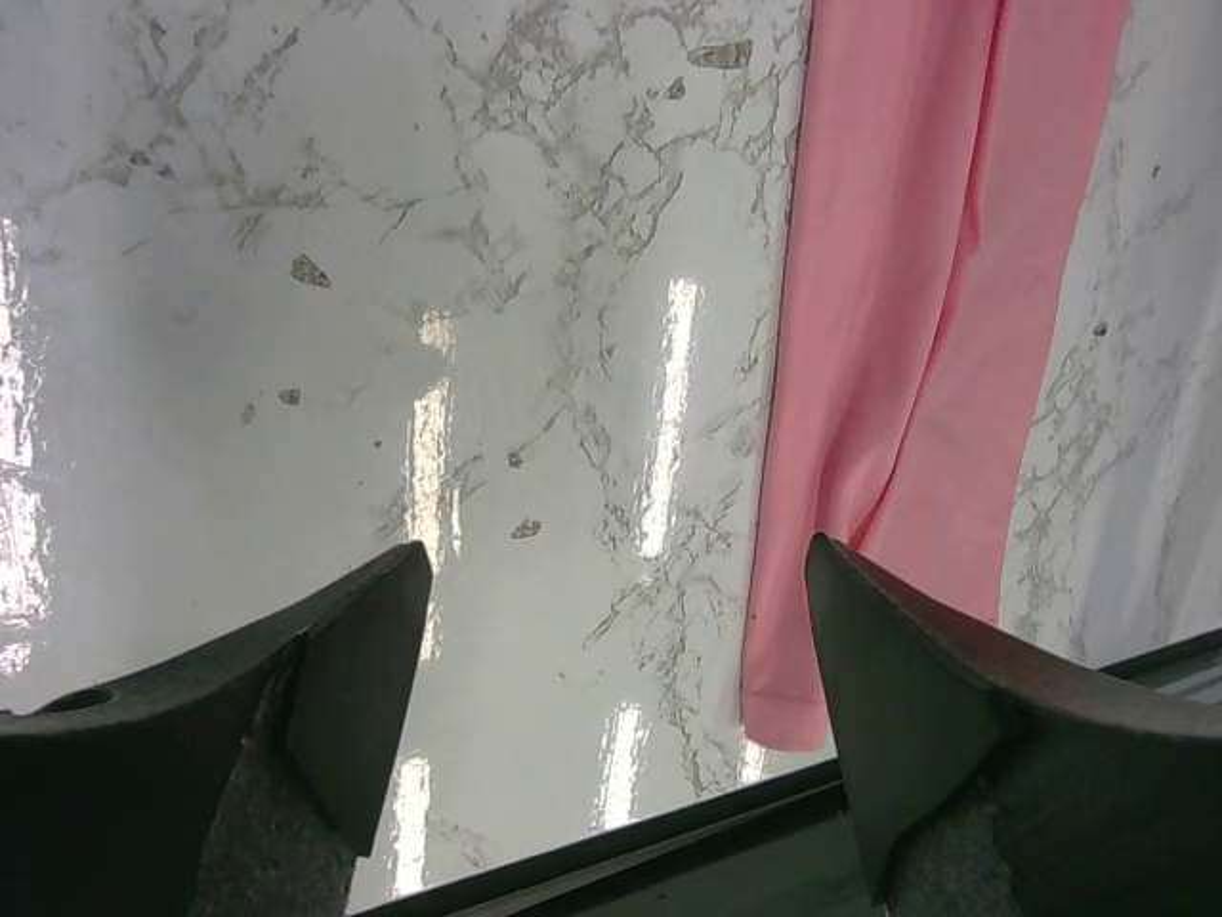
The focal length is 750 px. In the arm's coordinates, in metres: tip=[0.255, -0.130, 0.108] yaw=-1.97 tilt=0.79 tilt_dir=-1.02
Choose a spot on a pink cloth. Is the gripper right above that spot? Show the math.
Pink cloth: pixel (951, 113)
Spot straight below the gripper: (454, 452)
Error right in the image ≈ 0.211 m
Error up in the image ≈ 0.115 m
Image right, in the arm's axes = (cos(yaw), sin(yaw)) = (cos(-1.97), sin(-1.97)) = (-0.389, -0.921)
Image up, in the arm's axes = (-sin(yaw), cos(yaw)) = (0.921, -0.389)
Move = error right × image right + error up × image up = 0.211 × (-0.389, -0.921) + 0.115 × (0.921, -0.389) = (0.024, -0.239) m
New position = tip + move = (0.255, -0.130) + (0.024, -0.239) = (0.279, -0.369) m
Distance to move = √(0.024² + (-0.239)²) = 0.240 m
Lined up (within 0.02 m)? 0.240 ≥ 0.02, so no
